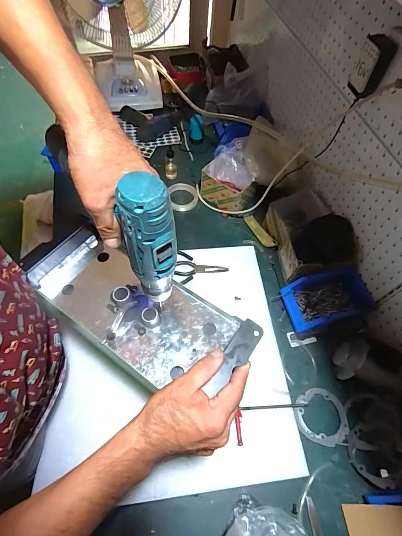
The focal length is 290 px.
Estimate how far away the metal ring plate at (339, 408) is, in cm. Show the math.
Edge pixels: (322, 388), (322, 445)
Physical size ≈ 11.9 cm
Size in pixels = 445 - 388 = 57 px
Depth = focal length * physical size / size in pixels = 290 * 11.9 / 57 = 60.5 cm
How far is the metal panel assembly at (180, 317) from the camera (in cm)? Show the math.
Edge pixels: (35, 262), (230, 375)
Physical size ≈ 33.8 cm
Size in pixels = sqrt((230 - 35)^2 + (375 - 262)^2) = 225 px
Depth = focal length * physical size / size in pixels = 290 * 33.8 / 225 = 43.6 cm
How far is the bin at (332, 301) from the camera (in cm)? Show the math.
Edge pixels: (287, 314), (365, 284)
Physical size ≈ 20.0 cm
Size in pixels = sqrt((365 - 287)^2 + (314 - 284)^2) = 84 px
Depth = focal length * physical size / size in pixels = 290 * 20.0 / 84 = 69.0 cm
